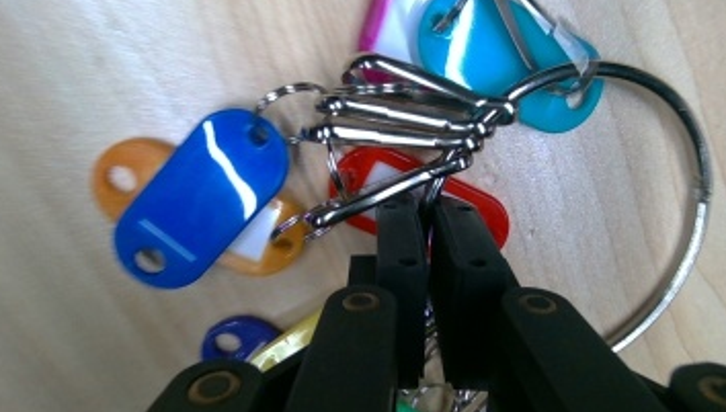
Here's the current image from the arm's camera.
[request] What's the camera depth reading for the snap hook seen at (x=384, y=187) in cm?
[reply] The camera sees the snap hook seen at (x=384, y=187) at a depth of 8.7cm.
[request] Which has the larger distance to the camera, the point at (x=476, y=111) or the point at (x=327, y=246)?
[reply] Of the point at (x=476, y=111) and the point at (x=327, y=246), the one with the larger depth is the point at (x=327, y=246).
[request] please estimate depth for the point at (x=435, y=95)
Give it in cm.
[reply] The range from the camera to the point at (x=435, y=95) is 8.4cm.
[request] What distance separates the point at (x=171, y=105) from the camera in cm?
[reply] The z-distance from the camera to the point at (x=171, y=105) is 9.8cm.
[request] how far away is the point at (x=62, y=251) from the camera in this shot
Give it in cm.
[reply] The z-distance from the camera to the point at (x=62, y=251) is 10.7cm.
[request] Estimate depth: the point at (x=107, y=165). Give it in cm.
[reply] In this image, the depth of the point at (x=107, y=165) is roughly 10.1cm.
